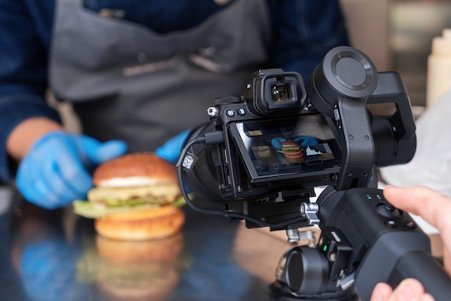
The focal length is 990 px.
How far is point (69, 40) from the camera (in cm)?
144.5
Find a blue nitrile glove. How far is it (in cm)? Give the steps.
Location: (62, 168)
Edge pixels: (19, 190), (121, 141)
Size in pixels = √((121 − 19)² + (190 − 141)²) = 113 px
Real size ≈ 13.8 cm
Depth = focal length × real size / size in pixels = 990 × 13.8 / 113 = 120.9 cm
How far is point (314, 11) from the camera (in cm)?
162.1
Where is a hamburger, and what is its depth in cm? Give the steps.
Location: (134, 198)
Edge pixels: (74, 201), (183, 197)
Size in pixels = √((183 − 74)² + (201 − 197)²) = 109 px
Real size ≈ 12.1 cm
Depth = focal length × real size / size in pixels = 990 × 12.1 / 109 = 109.9 cm
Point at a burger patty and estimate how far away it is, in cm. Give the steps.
Location: (135, 193)
Edge pixels: (87, 196), (179, 192)
Size in pixels = √((179 − 87)² + (196 − 192)²) = 92 px
Real size ≈ 10.3 cm
Depth = focal length × real size / size in pixels = 990 × 10.3 / 92 = 110.8 cm
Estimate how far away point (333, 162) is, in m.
0.816
